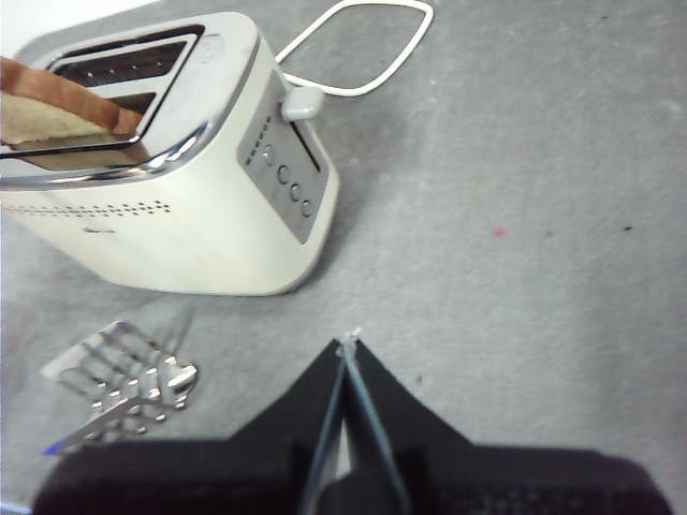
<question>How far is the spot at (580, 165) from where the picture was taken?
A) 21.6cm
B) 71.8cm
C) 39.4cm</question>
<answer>C) 39.4cm</answer>
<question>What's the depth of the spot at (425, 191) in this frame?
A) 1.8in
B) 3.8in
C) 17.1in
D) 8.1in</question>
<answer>C) 17.1in</answer>
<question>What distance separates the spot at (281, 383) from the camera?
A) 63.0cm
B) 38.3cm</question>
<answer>B) 38.3cm</answer>
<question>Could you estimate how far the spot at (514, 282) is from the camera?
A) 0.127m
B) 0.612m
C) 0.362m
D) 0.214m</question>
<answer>C) 0.362m</answer>
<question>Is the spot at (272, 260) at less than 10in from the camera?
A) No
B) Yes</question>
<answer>A) No</answer>
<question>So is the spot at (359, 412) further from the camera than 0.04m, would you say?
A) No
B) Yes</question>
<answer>B) Yes</answer>
